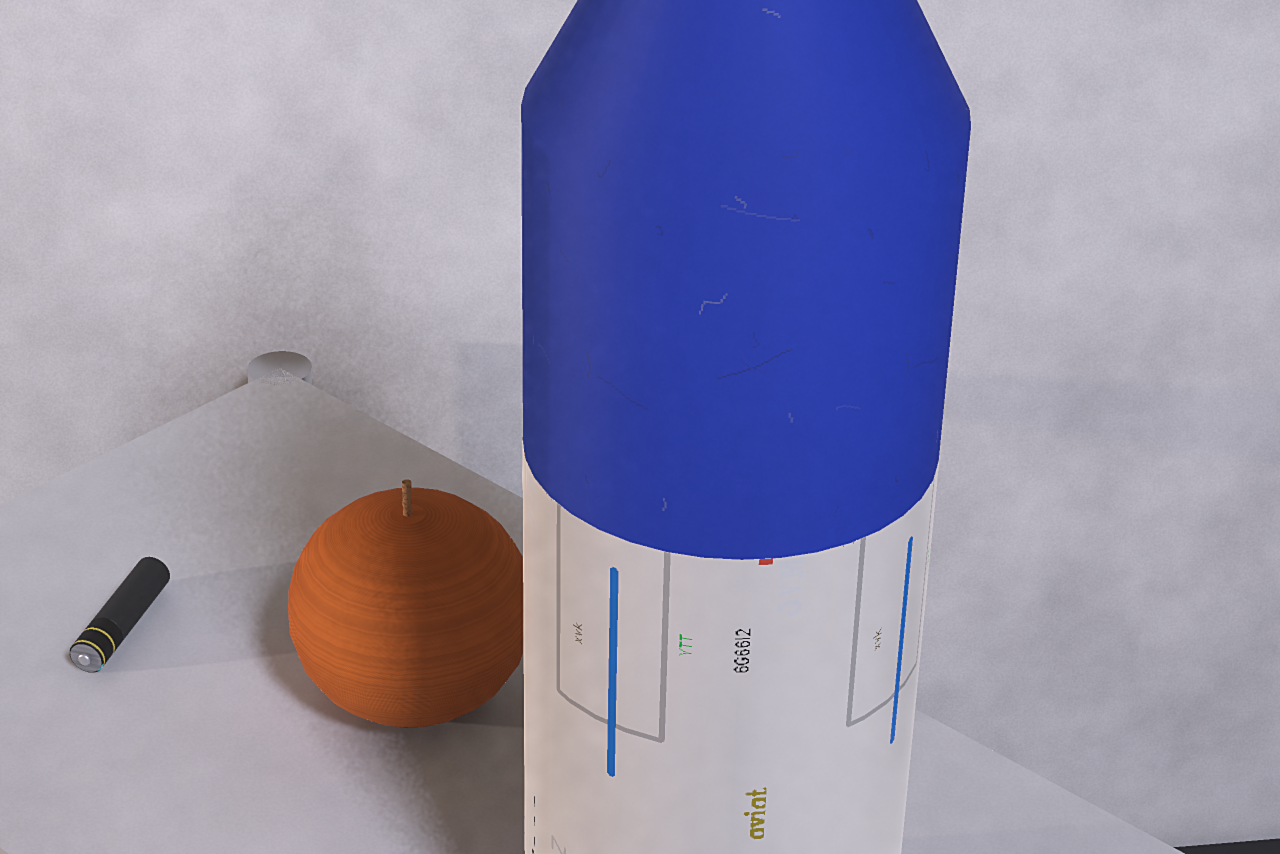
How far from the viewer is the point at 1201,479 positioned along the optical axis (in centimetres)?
98.4

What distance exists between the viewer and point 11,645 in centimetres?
74.0

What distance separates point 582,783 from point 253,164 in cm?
35.9

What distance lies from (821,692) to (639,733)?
39 millimetres

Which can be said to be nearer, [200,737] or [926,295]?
[926,295]

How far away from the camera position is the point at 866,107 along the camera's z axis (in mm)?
477

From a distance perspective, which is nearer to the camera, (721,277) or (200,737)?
(721,277)

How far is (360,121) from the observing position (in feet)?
2.809

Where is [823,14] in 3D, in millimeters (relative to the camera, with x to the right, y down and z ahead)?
(33, -75, 473)

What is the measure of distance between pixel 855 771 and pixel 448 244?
37.3cm

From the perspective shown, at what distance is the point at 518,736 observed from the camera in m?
0.710

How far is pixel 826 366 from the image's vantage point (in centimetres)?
49.4

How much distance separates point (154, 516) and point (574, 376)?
32.0 cm

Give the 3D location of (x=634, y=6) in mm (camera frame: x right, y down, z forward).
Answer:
(-1, -77, 479)

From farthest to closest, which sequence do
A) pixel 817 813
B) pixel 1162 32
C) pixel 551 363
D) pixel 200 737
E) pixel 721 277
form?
pixel 1162 32
pixel 200 737
pixel 817 813
pixel 551 363
pixel 721 277

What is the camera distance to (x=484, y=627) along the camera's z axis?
683mm

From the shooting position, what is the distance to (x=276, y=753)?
702 millimetres

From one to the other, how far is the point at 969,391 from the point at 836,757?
0.414 m

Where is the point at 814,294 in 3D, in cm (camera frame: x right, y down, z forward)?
(3.2, -2.5, 48.4)

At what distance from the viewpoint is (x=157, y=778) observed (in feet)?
2.272

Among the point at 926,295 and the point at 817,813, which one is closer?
the point at 926,295

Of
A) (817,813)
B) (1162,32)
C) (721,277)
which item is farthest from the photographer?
(1162,32)
